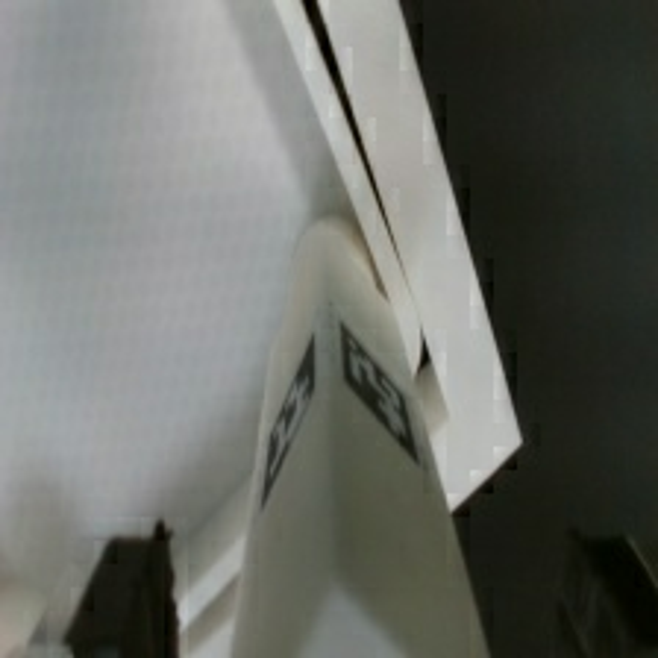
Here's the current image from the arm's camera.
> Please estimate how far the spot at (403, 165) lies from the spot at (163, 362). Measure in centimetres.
about 10.5cm
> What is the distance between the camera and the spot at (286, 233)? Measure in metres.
about 0.178m
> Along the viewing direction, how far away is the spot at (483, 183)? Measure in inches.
about 7.0in
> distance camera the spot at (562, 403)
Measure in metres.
about 0.197m
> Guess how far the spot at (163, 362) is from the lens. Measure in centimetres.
about 18.6cm
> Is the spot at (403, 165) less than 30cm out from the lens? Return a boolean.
true
